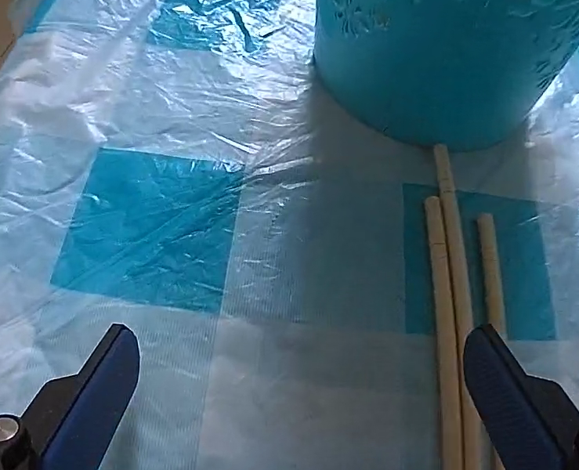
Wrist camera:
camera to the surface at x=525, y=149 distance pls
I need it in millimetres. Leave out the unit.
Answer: 184
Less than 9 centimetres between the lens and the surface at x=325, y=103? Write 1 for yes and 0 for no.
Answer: 0
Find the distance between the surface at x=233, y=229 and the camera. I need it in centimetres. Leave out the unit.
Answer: 15.7
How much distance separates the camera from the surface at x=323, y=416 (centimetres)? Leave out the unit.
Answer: 12.9
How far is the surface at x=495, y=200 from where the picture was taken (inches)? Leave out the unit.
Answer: 6.7
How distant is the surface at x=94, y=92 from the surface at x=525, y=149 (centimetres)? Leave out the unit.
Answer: 18.0
